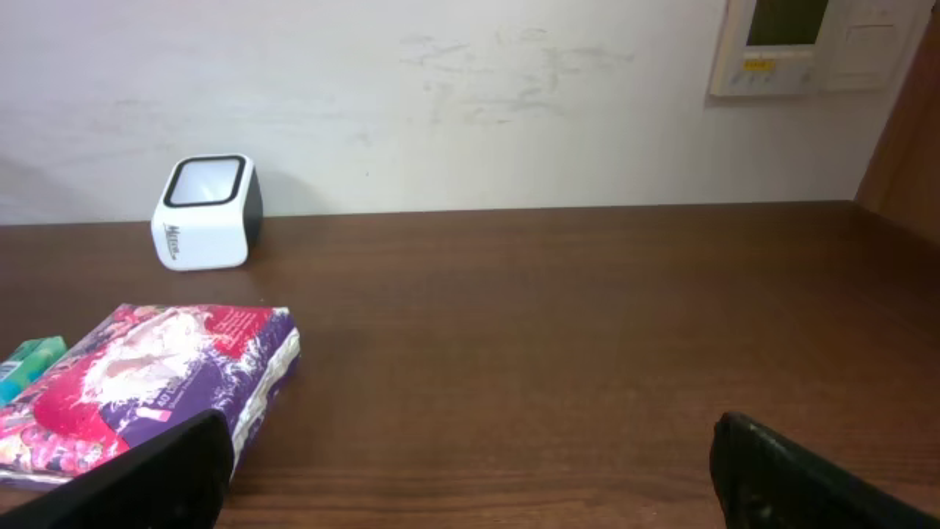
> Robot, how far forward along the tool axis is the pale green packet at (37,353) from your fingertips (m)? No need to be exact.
0.18 m
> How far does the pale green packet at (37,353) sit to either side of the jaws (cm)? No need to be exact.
left by 28 cm
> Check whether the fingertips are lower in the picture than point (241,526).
no
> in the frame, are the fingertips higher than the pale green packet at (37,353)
no
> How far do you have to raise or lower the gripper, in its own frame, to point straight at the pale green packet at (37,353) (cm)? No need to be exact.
down by 11 cm
